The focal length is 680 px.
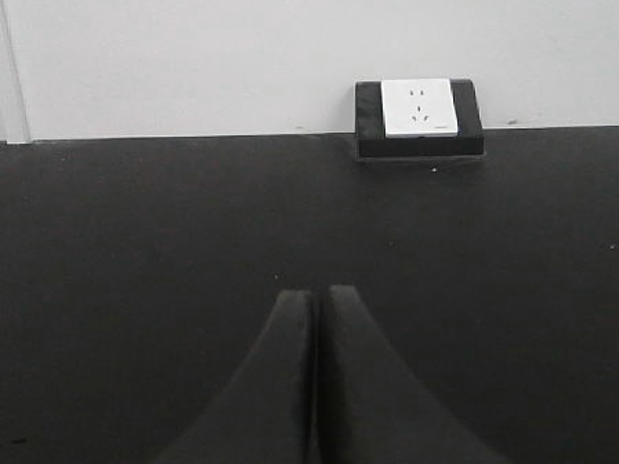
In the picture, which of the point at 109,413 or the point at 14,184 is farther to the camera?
the point at 14,184

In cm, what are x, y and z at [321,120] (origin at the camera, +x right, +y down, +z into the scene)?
(1.5, -14.3, 86.6)

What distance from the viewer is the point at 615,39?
81.3 centimetres

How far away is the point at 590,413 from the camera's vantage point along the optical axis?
426 mm

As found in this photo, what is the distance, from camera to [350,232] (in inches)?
25.09

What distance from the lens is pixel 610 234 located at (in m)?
0.620

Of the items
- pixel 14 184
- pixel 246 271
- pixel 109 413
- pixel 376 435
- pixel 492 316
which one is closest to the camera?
pixel 376 435

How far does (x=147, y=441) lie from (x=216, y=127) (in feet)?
1.709

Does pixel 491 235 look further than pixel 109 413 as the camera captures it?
Yes

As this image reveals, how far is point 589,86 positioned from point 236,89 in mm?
443

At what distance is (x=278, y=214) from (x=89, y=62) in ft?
1.138

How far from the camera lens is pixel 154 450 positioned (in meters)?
0.412

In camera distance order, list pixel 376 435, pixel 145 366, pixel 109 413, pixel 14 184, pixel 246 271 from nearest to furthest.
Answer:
pixel 376 435
pixel 109 413
pixel 145 366
pixel 246 271
pixel 14 184

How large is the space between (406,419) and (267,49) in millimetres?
785

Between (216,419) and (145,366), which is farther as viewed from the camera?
(145,366)

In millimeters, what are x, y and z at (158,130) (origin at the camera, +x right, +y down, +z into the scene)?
(-196, -131, 874)

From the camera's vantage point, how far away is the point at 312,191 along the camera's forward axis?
721 millimetres

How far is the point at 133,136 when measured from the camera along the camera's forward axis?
0.877 metres

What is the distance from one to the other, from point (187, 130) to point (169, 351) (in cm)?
44.2

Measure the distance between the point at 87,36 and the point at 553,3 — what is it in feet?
1.846

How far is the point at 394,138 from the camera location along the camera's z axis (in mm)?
779

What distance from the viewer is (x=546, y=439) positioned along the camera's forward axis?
41.0 centimetres

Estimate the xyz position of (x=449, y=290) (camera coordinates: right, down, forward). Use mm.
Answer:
(111, 46, 547)
